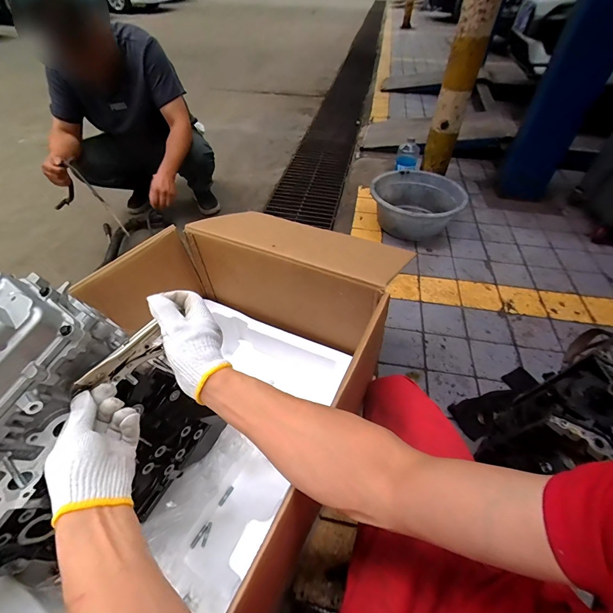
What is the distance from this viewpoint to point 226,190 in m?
1.806

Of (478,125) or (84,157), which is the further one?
(478,125)

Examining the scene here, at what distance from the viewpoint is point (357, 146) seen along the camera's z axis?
2293 mm

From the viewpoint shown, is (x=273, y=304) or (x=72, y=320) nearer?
(x=72, y=320)

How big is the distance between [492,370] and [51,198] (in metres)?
2.254

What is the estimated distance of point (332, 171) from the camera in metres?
2.194

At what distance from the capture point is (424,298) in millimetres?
1257

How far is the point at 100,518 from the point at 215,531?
1.531 ft

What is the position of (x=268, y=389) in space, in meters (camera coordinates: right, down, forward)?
(-0.047, 0.103, 0.398)

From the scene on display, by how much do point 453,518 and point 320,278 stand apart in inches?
19.50

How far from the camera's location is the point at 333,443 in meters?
0.357

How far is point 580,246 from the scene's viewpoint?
1.450m

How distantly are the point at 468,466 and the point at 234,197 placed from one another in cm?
178.5

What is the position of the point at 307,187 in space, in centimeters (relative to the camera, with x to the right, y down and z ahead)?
(0.8, -74.0, 199.5)

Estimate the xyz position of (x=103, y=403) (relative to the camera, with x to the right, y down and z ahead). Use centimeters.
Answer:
(-25.8, 12.3, 40.9)

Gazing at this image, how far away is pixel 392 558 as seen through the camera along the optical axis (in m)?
0.475

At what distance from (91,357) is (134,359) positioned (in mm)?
57

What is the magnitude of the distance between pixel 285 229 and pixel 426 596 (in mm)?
806

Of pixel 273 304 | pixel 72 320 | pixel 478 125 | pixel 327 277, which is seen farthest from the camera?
pixel 478 125

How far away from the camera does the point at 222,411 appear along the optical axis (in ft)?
1.294

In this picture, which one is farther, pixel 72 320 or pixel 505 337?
pixel 505 337

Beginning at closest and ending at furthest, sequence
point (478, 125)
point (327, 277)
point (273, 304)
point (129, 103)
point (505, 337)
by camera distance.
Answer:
point (327, 277) → point (273, 304) → point (505, 337) → point (129, 103) → point (478, 125)

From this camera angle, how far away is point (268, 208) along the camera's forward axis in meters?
1.828
